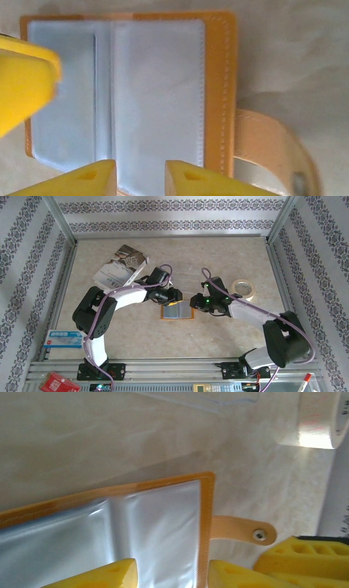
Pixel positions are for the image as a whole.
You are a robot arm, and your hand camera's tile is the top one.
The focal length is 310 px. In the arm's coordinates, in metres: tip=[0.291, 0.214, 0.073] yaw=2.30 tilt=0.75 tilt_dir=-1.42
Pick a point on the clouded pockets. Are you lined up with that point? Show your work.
Clouded pockets: pixel (155, 96)
Going straight down, the gripper lands at: (209, 137)
Offset right in the image ≈ -0.031 m
Offset up in the image ≈ 0.013 m
Image right, in the arm's axes = (cos(yaw), sin(yaw)) = (cos(2.30), sin(2.30)) = (-0.666, 0.746)
Image up, in the arm's axes = (-sin(yaw), cos(yaw)) = (-0.746, -0.666)
Move = offset right * image right + offset up * image up = -0.031 * (-0.666, 0.746) + 0.013 * (-0.746, -0.666) = (0.011, -0.032) m
Goal = tip + move = (0.291, 0.214) + (0.011, -0.032) = (0.302, 0.182) m
Distance to move = sqrt(0.011^2 + (-0.032)^2) = 0.034 m
Lined up (within 0.02 m)? 0.034 >= 0.02, so no
